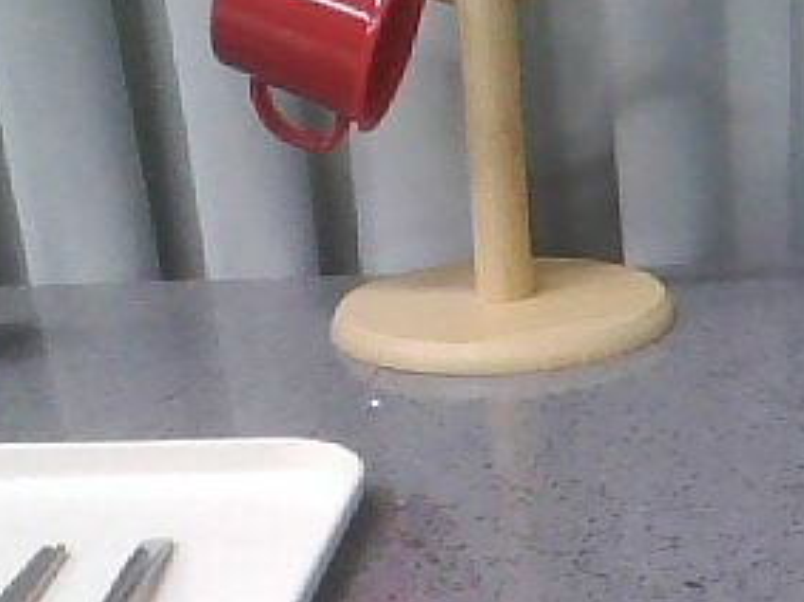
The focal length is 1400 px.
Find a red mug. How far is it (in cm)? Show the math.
Location: (316, 4)
Opposite edges: (213, 1), (405, 62)
Size in the image = sqrt((405 - 213)^2 + (62 - 1)^2) = 201 px
Physical size ≈ 7.7 cm
Distance from the camera = focal length * physical size / size in the image = 1400 * 7.7 / 201 = 53.6 cm
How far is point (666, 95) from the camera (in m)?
0.664
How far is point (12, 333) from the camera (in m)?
0.637
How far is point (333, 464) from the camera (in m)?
0.437
